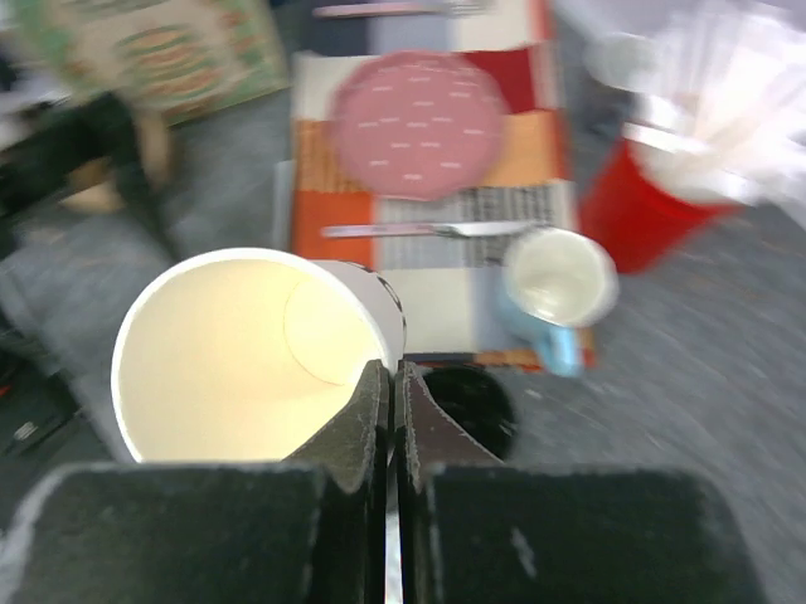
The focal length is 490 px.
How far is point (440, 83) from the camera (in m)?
0.57
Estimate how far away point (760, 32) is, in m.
0.35
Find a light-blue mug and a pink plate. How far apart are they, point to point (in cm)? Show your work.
Light-blue mug: at (558, 286), depth ~ 40.0 cm
Pink plate: at (416, 116), depth ~ 55.6 cm
Gap across the image ~ 22.6 cm
Depth gap = 55.6 - 40.0 = 15.6 cm
Straight-line distance = sqrt(gap across the image**2 + depth gap**2) = sqrt(22.6**2 + 15.6**2) = 27.5 cm
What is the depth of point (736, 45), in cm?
36.3
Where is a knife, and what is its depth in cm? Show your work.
Position in the image: (499, 227)
Edge pixels: (323, 233), (528, 228)
Apparent size = sqrt((528 - 323)**2 + (233 - 228)**2) = 205 px
Real size ~ 21.9 cm
Distance = focal length * real size / apparent size = 490 * 21.9 / 205 = 52.3 cm
